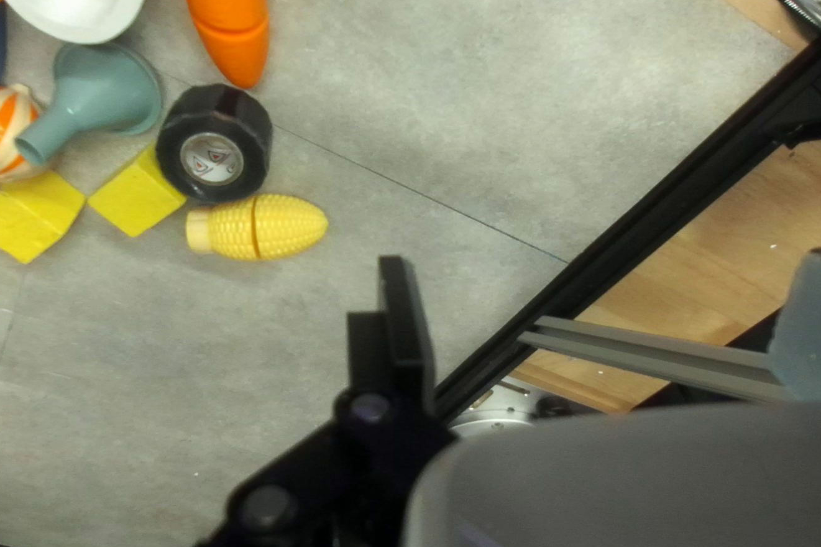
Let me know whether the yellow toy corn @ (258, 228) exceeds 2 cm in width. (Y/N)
Y
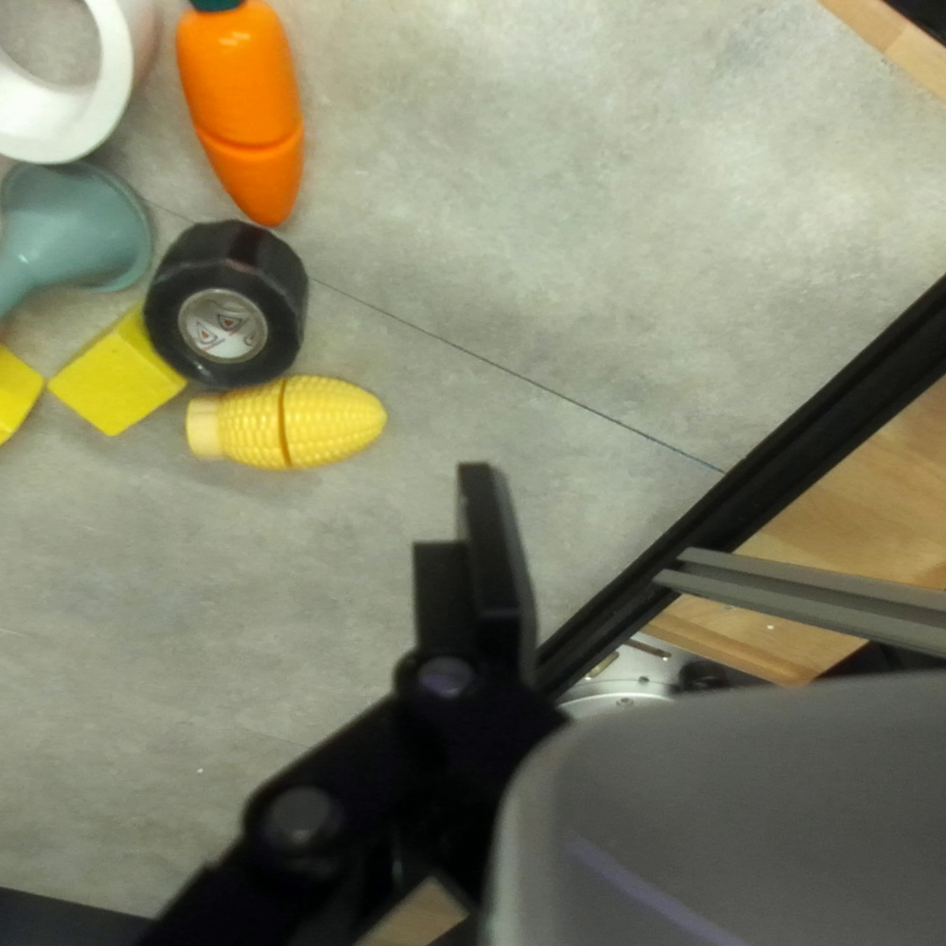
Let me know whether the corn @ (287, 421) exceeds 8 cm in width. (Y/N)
N
